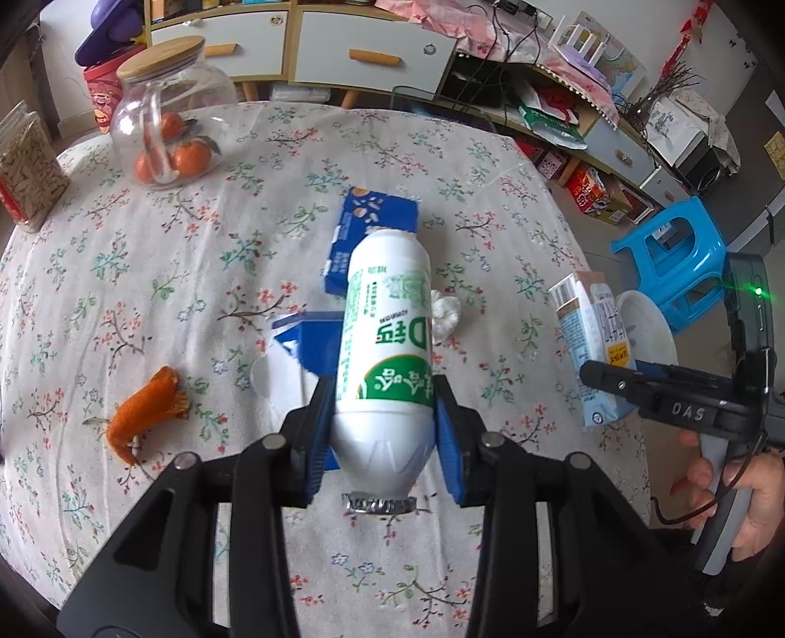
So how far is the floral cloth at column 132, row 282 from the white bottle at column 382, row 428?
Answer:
219 millimeters
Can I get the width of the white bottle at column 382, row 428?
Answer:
32 millimeters
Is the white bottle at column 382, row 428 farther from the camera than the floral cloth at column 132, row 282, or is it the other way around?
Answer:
the floral cloth
